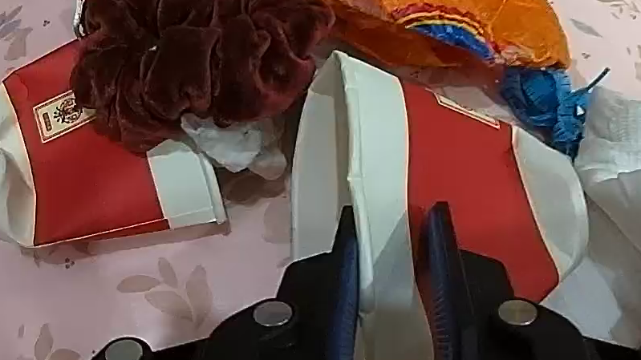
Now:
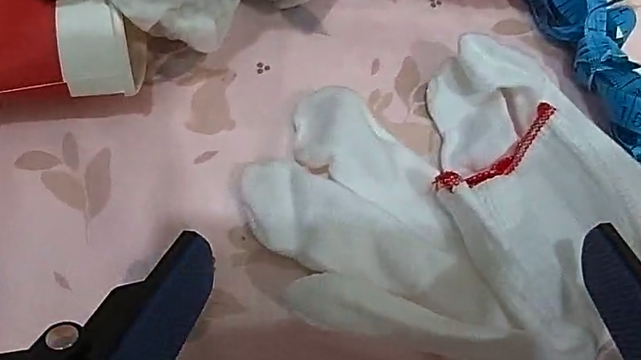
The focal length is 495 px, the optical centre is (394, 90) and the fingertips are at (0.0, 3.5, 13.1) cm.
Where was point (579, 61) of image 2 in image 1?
[556, 141]
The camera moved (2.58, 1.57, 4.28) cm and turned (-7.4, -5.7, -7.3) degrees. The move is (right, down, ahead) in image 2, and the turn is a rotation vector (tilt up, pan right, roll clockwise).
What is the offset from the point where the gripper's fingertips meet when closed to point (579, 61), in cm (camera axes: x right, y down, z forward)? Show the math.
In image 1: (556, 141)
Lens distortion: too large to triangulate
Estimated depth ≈ 15.6 cm
Right of the camera ≈ 6.2 cm
Down from the camera ≈ -1.0 cm
Offset = (right, down, depth) - fingertips = (6.2, -1.0, 15.6) - (0.0, 3.5, 13.1) = (6.2, -4.5, 2.5) cm
Between the fingers? no
